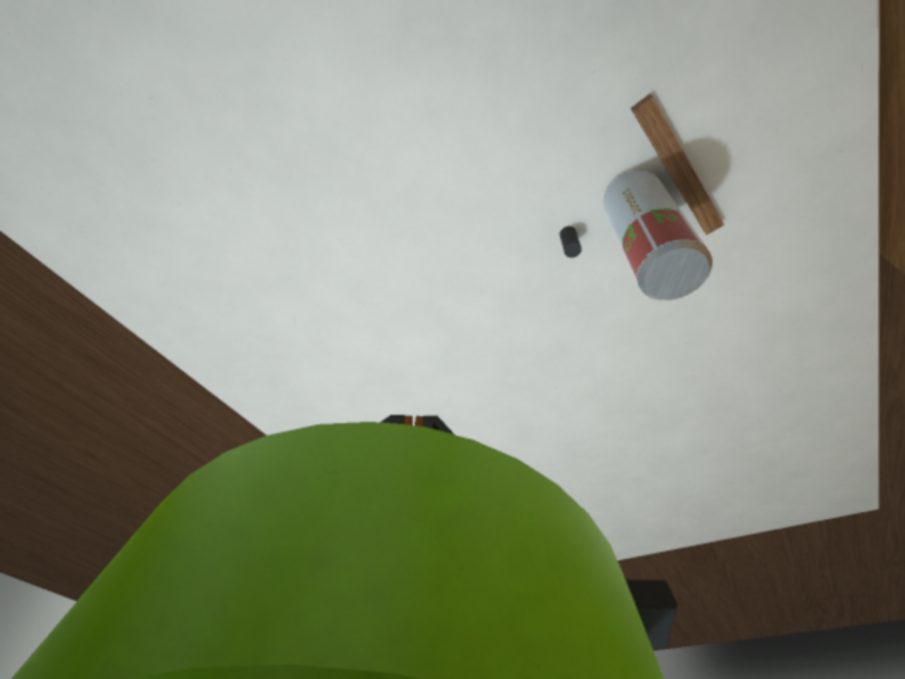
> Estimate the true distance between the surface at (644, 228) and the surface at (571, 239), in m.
0.095
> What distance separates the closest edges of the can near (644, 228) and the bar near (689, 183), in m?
0.010
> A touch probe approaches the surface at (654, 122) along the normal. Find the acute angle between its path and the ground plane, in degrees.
90
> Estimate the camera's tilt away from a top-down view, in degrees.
41
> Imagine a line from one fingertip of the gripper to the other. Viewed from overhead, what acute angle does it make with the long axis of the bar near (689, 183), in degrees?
48
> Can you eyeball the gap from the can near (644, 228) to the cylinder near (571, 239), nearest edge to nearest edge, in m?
0.032
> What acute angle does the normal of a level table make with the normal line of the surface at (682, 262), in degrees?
0
